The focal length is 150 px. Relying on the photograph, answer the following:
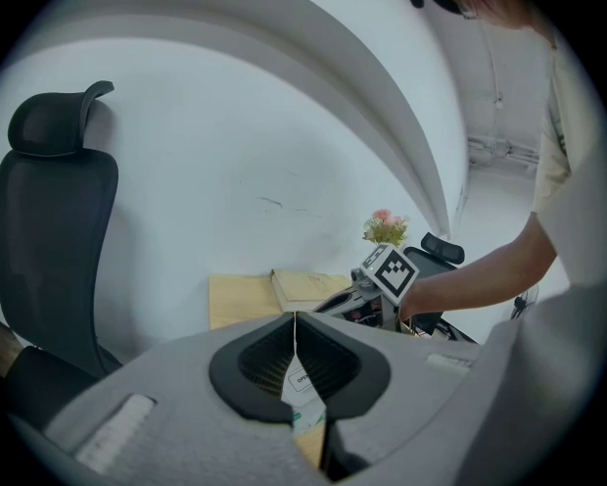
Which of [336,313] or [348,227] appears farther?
[348,227]

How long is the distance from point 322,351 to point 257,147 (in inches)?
16.89

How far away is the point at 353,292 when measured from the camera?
25.4 cm

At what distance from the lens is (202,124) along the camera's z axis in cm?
24.7

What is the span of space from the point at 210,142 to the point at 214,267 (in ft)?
1.110

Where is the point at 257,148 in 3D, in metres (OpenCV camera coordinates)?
(-0.118, -0.249, 0.338)

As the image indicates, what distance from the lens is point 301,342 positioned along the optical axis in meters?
0.091

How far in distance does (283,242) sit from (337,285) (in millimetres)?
248

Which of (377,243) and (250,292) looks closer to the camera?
(250,292)

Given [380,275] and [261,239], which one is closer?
[380,275]

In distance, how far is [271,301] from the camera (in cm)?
39.3

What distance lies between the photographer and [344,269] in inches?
28.91

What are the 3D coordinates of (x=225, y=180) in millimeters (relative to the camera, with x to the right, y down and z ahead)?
(-197, -158, 331)

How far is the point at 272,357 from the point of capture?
73mm

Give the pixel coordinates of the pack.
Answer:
[303, 392]

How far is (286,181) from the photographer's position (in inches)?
16.34

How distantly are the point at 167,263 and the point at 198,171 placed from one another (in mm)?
261

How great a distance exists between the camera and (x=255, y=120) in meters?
0.302
